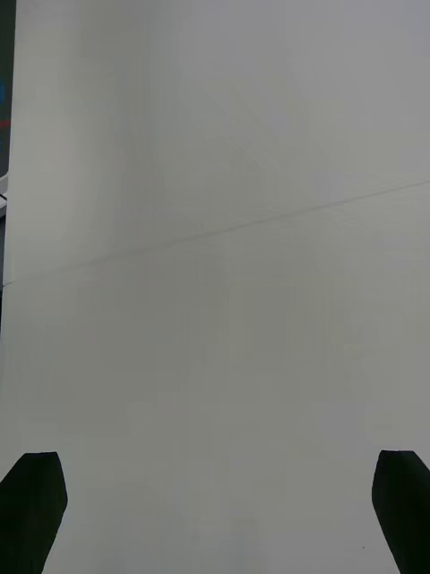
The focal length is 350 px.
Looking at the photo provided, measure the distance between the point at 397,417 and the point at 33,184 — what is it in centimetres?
46.9

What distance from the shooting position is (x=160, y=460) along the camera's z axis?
12.37 inches

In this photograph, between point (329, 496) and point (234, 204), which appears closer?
point (329, 496)

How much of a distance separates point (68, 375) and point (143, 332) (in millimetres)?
94

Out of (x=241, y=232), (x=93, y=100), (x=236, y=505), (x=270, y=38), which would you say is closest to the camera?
(x=236, y=505)

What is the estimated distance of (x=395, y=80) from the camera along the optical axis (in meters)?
0.335

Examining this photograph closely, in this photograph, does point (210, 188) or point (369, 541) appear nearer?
point (369, 541)

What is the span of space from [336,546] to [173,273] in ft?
0.867

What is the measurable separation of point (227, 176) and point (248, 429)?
245 mm

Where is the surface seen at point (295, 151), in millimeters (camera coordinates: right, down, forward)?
(84, -136, 348)

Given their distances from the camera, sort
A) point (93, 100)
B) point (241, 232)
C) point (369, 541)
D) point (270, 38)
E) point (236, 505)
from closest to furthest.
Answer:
point (369, 541) < point (236, 505) < point (241, 232) < point (270, 38) < point (93, 100)

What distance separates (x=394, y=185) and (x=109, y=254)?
28.8cm

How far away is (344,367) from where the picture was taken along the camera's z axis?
288mm

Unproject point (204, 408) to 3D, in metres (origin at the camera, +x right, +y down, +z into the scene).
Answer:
(-0.005, 0.107, 0.314)

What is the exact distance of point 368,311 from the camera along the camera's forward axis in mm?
293

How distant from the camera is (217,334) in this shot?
327mm

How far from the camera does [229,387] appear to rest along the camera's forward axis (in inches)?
12.27

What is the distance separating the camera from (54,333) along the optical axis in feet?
1.248

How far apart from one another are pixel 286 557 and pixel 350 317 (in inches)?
7.64

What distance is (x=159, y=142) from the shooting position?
0.400 metres

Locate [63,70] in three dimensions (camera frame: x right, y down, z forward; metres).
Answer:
(-0.203, -0.300, 0.480)

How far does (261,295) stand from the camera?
1.060ft

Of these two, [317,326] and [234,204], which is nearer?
[317,326]
